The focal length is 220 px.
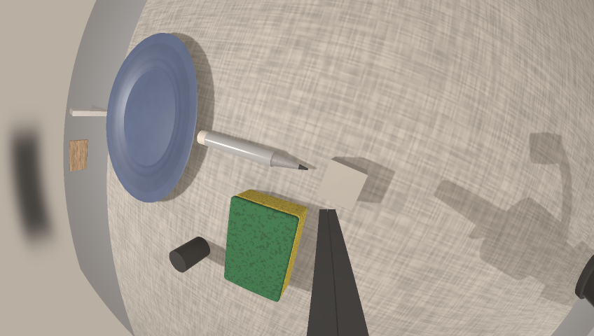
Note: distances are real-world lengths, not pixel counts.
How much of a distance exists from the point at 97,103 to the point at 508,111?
3.075 m

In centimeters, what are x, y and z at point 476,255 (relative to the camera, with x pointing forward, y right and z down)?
(17.3, 20.1, 9.9)

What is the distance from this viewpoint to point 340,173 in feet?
0.579

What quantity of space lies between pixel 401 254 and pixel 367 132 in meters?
0.132

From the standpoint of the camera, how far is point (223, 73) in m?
0.234

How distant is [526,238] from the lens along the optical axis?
0.487ft

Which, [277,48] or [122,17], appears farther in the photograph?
[122,17]

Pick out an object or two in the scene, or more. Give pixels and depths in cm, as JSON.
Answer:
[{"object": "block", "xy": [342, 183], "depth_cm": 17.7}, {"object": "marker", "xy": [246, 150], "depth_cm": 21.7}, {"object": "cylinder", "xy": [189, 254], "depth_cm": 23.6}, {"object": "plate", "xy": [153, 117], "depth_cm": 27.4}, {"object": "sponge", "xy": [263, 242], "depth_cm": 20.2}]

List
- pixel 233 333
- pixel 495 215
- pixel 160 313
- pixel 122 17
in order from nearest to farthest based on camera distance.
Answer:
pixel 495 215
pixel 233 333
pixel 160 313
pixel 122 17

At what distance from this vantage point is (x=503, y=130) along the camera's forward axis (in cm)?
15.2

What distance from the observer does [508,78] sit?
0.141 meters

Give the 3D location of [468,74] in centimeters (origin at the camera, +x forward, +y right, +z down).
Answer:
(15.7, 17.2, -9.4)

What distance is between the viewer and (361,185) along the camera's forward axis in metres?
0.173

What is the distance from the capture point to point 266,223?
0.198 m

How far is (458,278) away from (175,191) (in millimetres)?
385

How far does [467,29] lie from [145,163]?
0.466 m

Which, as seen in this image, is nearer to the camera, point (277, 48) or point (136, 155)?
point (277, 48)

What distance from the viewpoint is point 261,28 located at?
214 mm
